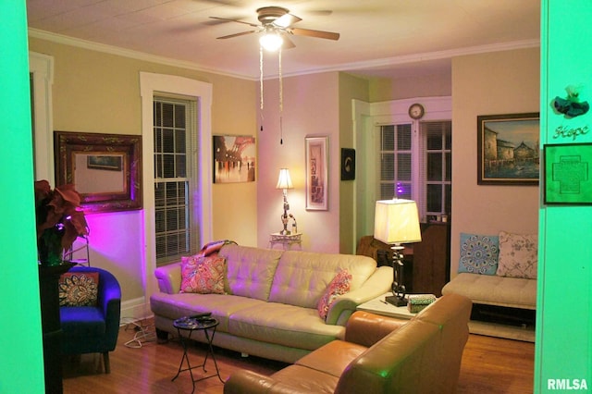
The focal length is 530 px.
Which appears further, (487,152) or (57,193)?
(487,152)

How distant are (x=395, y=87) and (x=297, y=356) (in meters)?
4.35

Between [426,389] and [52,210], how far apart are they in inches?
85.5

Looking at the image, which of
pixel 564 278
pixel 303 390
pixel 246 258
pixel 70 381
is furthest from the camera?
pixel 246 258

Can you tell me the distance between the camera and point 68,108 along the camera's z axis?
514cm

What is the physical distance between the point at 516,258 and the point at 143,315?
13.1ft

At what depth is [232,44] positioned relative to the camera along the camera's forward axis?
5.46m

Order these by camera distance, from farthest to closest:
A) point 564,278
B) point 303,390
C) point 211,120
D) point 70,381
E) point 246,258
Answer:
point 211,120, point 246,258, point 70,381, point 303,390, point 564,278

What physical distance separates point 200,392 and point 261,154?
401 cm

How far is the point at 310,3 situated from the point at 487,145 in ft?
8.81

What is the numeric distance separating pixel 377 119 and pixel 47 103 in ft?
14.0

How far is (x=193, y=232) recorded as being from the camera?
6621mm

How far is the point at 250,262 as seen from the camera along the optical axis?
5.27m

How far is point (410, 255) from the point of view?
6723 millimetres

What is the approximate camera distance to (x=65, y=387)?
158 inches

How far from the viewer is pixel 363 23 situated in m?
4.68

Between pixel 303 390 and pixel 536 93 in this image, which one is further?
pixel 536 93

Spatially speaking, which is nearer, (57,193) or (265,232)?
(57,193)

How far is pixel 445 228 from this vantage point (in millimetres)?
6141

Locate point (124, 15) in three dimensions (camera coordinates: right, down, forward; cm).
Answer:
(-141, -149, 437)

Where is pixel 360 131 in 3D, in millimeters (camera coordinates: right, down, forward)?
(878, -890, 7266)

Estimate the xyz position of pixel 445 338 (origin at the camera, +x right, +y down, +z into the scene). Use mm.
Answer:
(789, 745, 2809)

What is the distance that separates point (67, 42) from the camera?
5121 millimetres
